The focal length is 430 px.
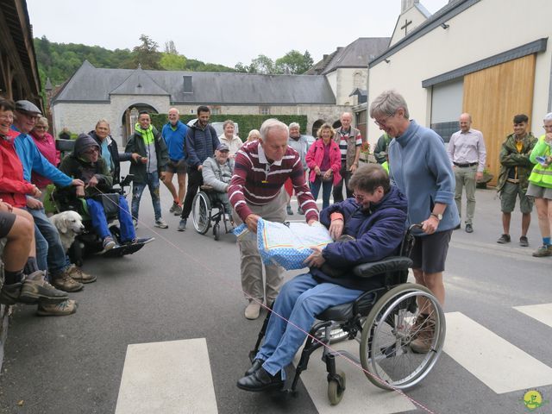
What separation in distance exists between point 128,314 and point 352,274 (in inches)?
88.1

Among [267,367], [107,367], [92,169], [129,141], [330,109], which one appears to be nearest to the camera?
[267,367]

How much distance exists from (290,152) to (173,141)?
557cm

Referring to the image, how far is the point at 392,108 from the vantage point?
2936 millimetres

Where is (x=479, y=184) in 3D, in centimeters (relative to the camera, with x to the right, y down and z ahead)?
(591, -66, 1244)

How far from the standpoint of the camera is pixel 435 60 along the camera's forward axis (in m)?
16.0

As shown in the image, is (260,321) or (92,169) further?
(92,169)

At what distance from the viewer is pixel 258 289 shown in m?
3.97

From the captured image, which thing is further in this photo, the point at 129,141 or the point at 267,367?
the point at 129,141

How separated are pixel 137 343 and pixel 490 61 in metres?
12.7

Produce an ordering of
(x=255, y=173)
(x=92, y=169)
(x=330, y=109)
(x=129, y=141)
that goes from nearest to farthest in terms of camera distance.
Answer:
(x=255, y=173) → (x=92, y=169) → (x=129, y=141) → (x=330, y=109)

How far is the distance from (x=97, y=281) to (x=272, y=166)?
2602 millimetres

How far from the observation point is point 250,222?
123 inches

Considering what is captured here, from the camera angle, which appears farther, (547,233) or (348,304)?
(547,233)

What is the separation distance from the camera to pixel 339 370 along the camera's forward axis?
267cm

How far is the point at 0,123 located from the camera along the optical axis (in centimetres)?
366

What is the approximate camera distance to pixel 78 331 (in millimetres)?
3520

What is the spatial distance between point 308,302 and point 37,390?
1795 millimetres

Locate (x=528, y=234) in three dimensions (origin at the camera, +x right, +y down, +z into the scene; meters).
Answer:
(4.11, 0.44, 7.00)

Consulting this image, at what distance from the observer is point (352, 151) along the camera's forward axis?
8398 millimetres

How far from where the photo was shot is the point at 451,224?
307cm

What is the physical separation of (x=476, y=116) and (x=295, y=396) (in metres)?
12.6

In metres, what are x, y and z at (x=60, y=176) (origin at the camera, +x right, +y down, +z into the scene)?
(-2.38, -0.34, 4.76)
